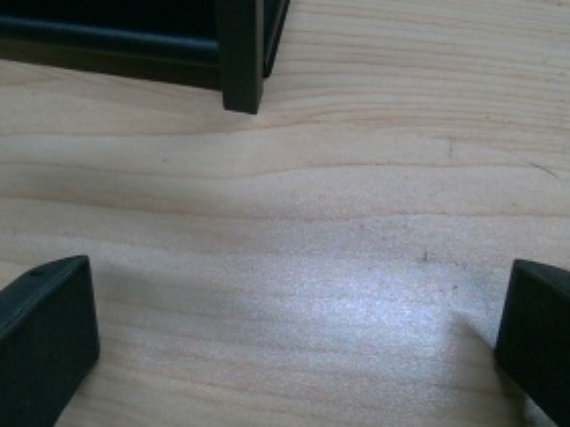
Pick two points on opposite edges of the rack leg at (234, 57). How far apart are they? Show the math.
Actual span ≈ 1.6 cm
Edges: (219, 57), (262, 57)
Apparent span = 262 − 219 = 43 px
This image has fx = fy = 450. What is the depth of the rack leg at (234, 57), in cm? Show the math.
Distance = focal length × actual span / apparent span = 450 × 1.6 / 43 = 16.7 cm
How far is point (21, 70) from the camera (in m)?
0.194
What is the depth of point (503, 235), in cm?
14.5
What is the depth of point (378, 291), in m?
0.137
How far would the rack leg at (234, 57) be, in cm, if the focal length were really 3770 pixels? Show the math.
Distance = focal length × actual span / apparent span = 3770 × 1.6 / 43 = 140.3 cm
